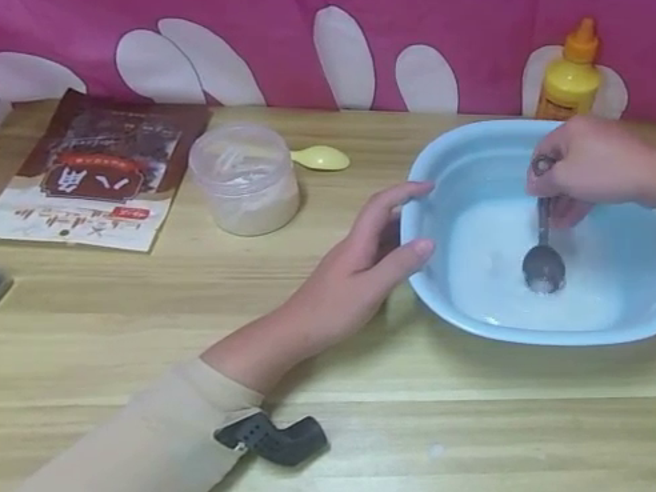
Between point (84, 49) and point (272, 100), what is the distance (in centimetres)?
17.9

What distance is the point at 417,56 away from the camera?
2.077ft

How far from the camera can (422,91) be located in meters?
0.676

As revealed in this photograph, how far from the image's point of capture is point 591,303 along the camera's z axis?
0.529 m

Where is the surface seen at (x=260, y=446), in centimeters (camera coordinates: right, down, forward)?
(-4.2, 15.2, 48.1)

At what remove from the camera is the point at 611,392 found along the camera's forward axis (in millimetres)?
500

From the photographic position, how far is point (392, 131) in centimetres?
67.0

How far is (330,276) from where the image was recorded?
49.6 centimetres

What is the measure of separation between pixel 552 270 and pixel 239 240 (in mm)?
289

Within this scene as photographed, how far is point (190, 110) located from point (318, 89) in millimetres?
141

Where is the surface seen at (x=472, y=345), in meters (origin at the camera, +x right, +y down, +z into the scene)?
(0.123, 0.097, 0.539)

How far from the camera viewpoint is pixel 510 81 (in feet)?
2.095

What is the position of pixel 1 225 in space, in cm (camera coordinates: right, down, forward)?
(-27.3, -2.4, 63.5)

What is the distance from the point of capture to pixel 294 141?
2.257 ft

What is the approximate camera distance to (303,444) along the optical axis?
480 millimetres

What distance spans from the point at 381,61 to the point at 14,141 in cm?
37.1

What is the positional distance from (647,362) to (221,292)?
379 millimetres

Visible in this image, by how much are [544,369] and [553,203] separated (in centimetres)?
15.7
